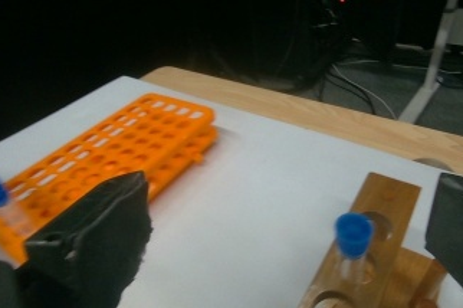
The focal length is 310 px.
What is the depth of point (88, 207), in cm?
6.4
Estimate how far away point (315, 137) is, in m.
0.39
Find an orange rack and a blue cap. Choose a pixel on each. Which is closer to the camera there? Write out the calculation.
Orange rack: pixel (157, 134), depth ≈ 35.2 cm
Blue cap: pixel (354, 225), depth ≈ 14.1 cm
Comparison: 14.1 < 35.2
Closer: blue cap
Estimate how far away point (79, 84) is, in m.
1.11
